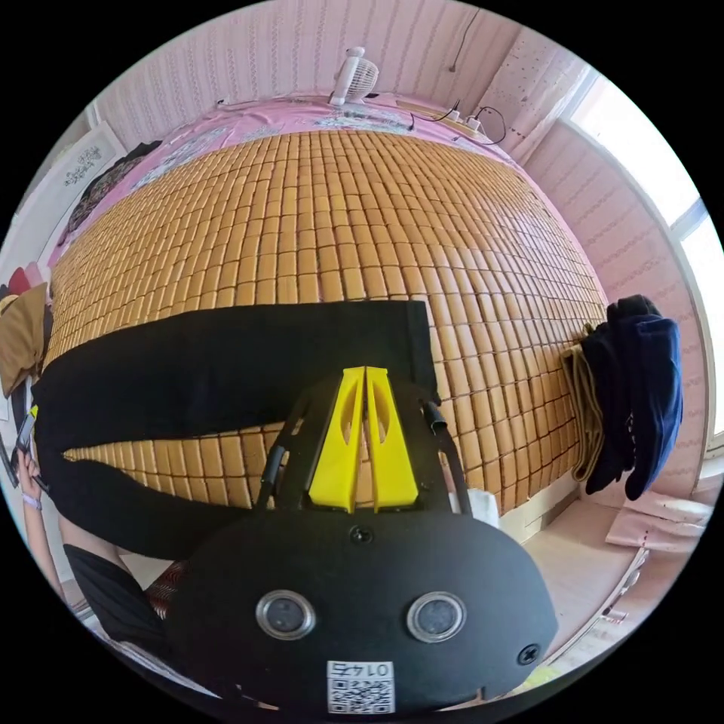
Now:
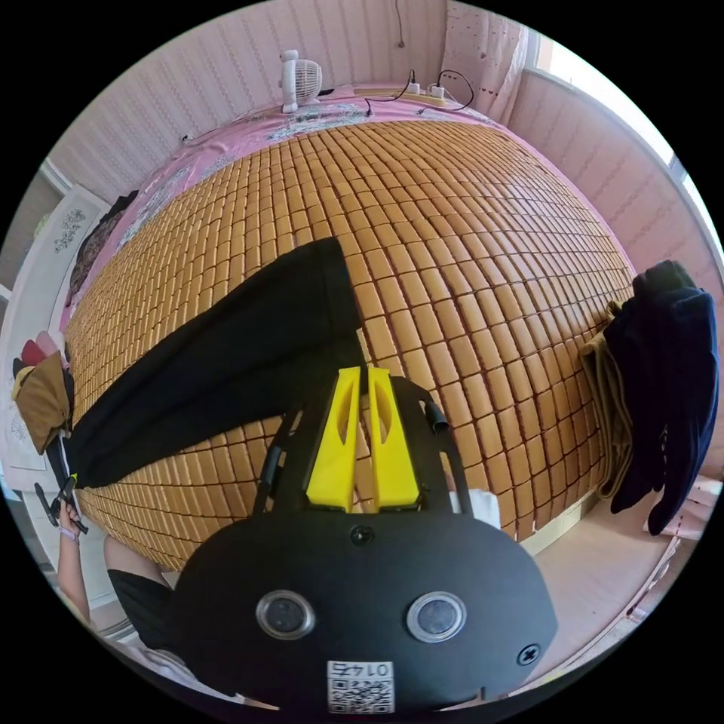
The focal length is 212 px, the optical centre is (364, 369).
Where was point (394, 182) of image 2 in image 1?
[433, 195]
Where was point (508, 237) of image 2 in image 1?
[515, 260]
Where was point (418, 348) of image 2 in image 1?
[449, 323]
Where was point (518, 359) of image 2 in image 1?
[516, 348]
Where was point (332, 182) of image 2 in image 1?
[383, 180]
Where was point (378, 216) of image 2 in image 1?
[421, 219]
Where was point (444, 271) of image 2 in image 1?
[469, 274]
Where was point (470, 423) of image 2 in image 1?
[483, 388]
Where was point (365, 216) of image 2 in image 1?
[411, 215]
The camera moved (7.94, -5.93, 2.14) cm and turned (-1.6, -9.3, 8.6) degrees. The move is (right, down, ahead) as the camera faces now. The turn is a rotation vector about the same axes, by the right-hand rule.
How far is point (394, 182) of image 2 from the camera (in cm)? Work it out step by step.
In image 1: (433, 195)
Lens distortion: too large to triangulate
Depth: about 25.4 cm
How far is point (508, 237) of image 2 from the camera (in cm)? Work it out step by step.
In image 1: (515, 260)
Lens distortion: too large to triangulate
Depth: about 22.1 cm
